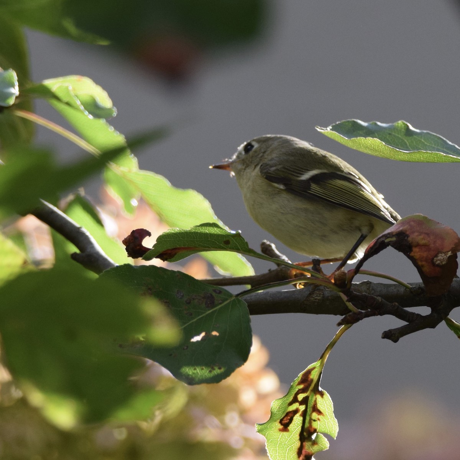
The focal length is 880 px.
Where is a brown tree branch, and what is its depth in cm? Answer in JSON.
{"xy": [75, 237], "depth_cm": 35.5}
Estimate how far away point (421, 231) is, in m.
0.309
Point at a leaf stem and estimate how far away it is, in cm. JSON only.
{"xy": [287, 283], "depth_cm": 32.5}
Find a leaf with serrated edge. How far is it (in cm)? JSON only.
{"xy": [195, 320], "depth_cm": 30.3}
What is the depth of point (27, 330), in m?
0.192
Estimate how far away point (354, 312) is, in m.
0.318
